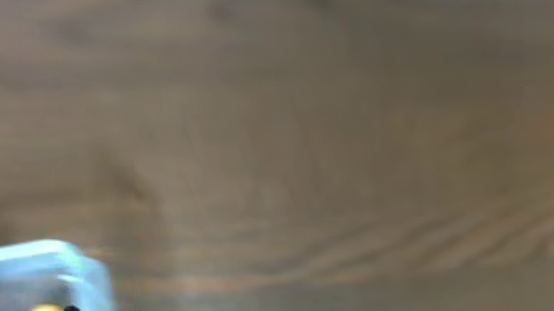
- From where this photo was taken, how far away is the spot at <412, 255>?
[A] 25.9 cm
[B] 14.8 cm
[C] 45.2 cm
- [C]
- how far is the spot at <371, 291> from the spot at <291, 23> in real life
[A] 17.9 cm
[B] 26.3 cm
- [B]
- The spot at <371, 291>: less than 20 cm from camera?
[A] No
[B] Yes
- [A]
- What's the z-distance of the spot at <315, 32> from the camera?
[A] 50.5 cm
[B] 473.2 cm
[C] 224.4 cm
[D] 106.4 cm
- [A]
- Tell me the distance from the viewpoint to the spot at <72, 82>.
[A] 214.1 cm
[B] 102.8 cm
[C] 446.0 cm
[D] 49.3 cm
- [D]
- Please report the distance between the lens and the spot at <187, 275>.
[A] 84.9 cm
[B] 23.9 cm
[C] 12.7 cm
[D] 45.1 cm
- [D]
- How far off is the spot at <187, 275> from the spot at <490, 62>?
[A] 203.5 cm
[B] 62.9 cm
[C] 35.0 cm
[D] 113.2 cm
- [C]
